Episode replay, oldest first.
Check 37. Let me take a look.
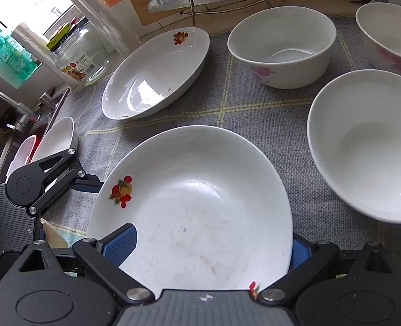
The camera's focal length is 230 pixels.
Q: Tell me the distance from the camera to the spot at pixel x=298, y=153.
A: Approximately 0.184 metres.
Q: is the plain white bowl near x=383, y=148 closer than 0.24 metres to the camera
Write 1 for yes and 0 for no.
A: 1
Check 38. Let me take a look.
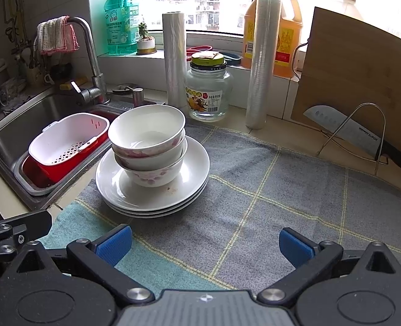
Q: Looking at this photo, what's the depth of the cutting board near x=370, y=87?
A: Approximately 0.340 metres.
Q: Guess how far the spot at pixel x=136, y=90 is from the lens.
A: Approximately 0.563 metres.
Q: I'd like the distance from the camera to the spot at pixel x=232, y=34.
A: Approximately 0.608 metres.
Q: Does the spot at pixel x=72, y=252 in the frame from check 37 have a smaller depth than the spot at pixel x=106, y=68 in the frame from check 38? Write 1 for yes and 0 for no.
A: 1
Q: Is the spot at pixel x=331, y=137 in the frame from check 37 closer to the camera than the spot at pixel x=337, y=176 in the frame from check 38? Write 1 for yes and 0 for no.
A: 1
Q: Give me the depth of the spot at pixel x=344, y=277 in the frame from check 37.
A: Approximately 0.055 metres.
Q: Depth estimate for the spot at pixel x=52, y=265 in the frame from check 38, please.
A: Approximately 0.061 metres.
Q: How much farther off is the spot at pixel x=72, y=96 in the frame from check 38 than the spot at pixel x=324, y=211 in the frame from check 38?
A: Approximately 0.414 metres.
